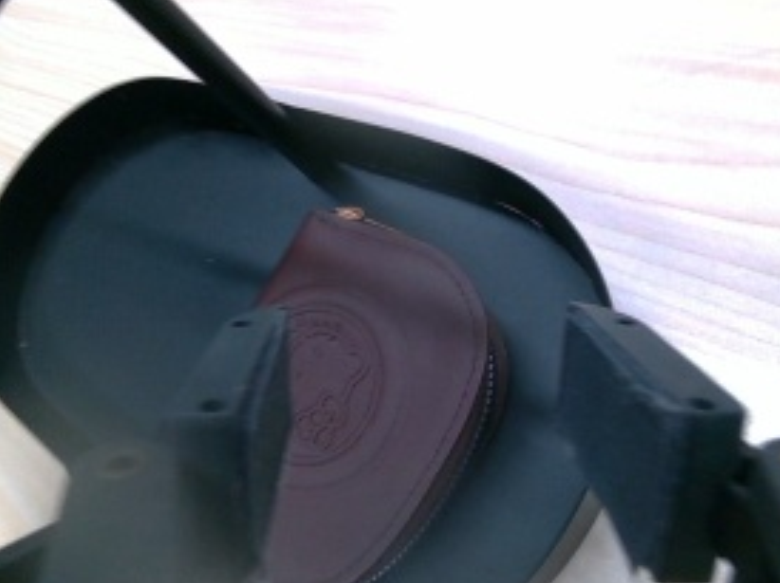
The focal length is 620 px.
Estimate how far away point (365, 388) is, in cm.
17.2
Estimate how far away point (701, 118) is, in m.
0.191
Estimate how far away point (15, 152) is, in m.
0.366
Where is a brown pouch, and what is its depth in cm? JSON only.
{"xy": [397, 345], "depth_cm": 17.1}
